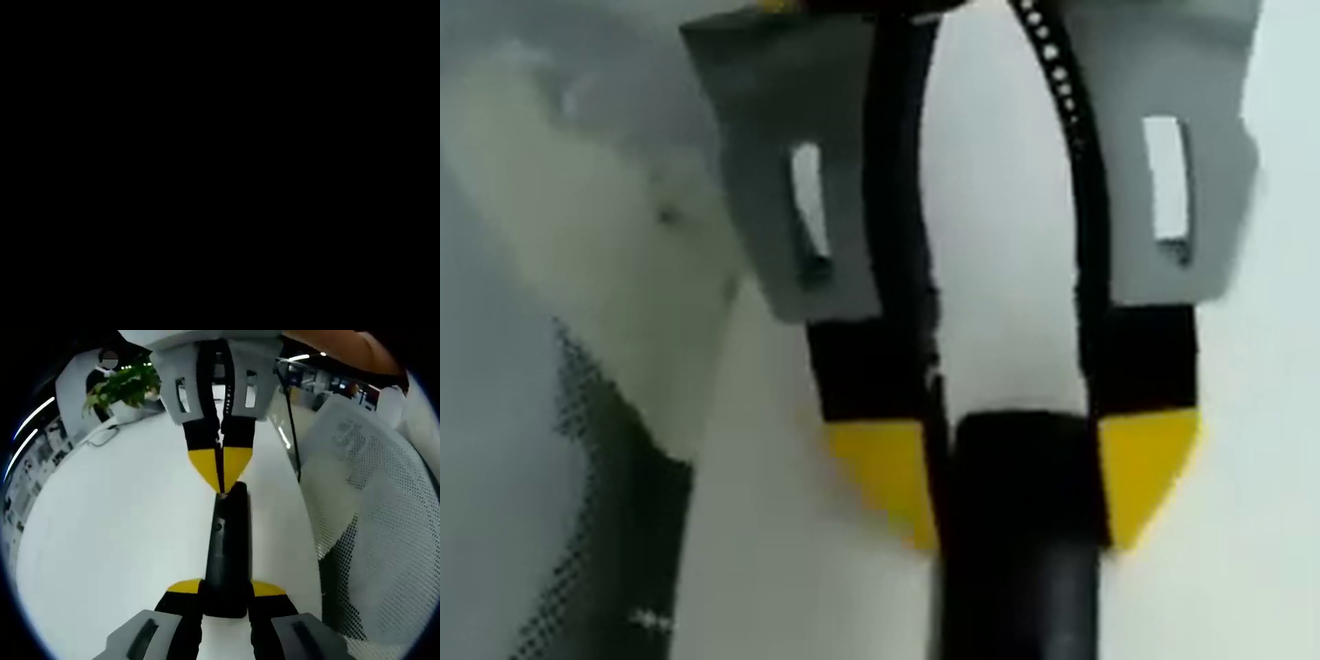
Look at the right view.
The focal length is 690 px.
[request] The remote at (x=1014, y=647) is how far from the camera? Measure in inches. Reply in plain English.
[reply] The remote at (x=1014, y=647) lies at roughly 5.3 inches from the camera.
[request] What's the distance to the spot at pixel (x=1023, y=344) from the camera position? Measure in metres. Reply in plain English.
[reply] The depth of the spot at pixel (x=1023, y=344) is 0.193 metres.
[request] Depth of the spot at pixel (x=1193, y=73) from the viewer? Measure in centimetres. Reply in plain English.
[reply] Relative to the camera, the spot at pixel (x=1193, y=73) sits at a depth of 10.1 centimetres.
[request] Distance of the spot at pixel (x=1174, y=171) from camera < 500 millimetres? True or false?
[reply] True.
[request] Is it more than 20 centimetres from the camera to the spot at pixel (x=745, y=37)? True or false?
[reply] False.
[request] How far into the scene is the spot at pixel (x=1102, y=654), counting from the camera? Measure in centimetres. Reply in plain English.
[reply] Seen from the camera, the spot at pixel (x=1102, y=654) lies at a depth of 14.5 centimetres.
